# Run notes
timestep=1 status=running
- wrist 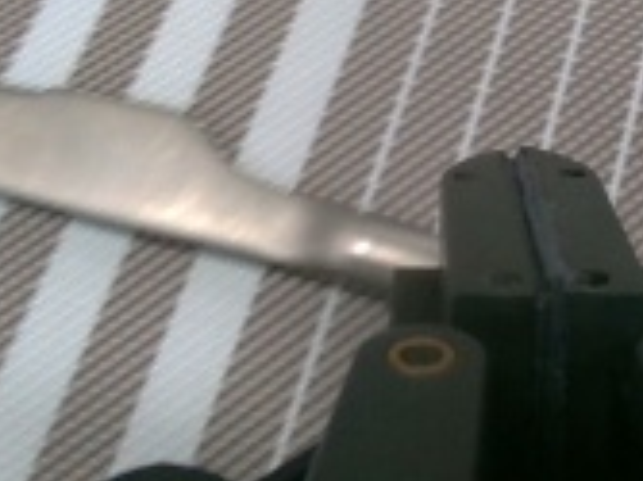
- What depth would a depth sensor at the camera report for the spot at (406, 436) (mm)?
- 62 mm
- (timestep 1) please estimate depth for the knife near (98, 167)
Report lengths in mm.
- 143 mm
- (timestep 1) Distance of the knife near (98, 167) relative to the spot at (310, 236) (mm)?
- 37 mm
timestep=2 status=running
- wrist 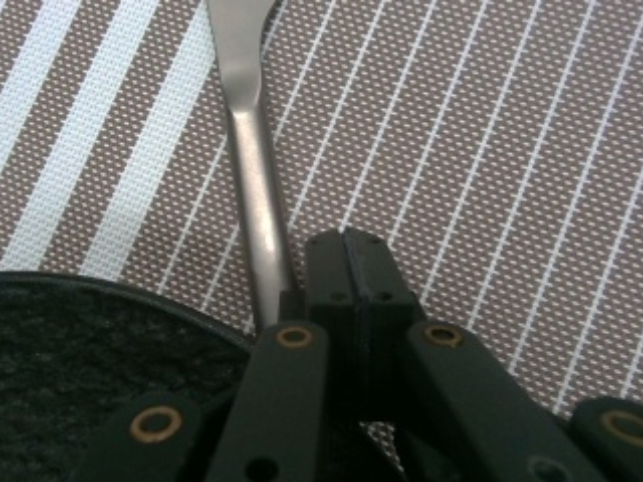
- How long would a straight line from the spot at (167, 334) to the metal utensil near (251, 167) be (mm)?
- 47 mm
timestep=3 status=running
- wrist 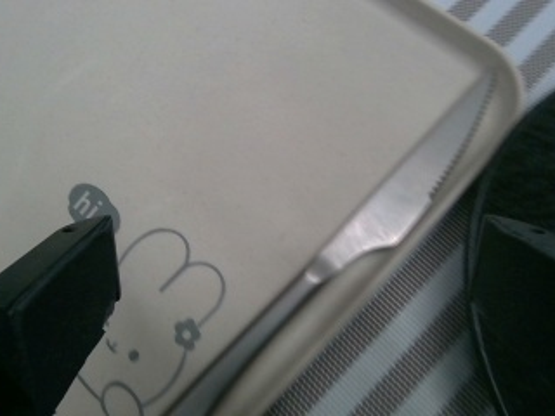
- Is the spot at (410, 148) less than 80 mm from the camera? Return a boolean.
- false
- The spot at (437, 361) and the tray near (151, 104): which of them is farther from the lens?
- the tray near (151, 104)
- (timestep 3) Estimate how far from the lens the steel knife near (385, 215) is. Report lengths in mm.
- 167 mm
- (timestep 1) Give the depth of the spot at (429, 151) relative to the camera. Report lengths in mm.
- 138 mm
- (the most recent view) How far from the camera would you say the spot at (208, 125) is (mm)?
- 183 mm
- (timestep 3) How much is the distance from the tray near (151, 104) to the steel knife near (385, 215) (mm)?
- 126 mm
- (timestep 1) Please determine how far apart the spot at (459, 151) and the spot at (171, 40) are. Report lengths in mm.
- 55 mm
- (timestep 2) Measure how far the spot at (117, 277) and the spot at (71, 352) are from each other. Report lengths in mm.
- 25 mm
